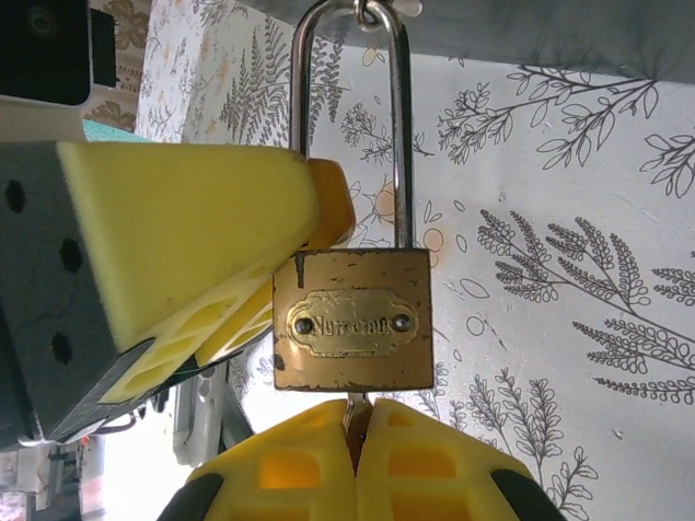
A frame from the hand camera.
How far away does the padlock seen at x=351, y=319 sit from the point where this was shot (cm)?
7.5 cm
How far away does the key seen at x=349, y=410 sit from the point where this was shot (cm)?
8.3 cm
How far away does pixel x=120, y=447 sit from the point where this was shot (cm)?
54.2 cm
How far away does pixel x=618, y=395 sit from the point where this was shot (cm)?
9.7 cm
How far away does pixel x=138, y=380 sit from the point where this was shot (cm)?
8.4 cm
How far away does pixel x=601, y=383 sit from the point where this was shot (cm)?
10.0 cm
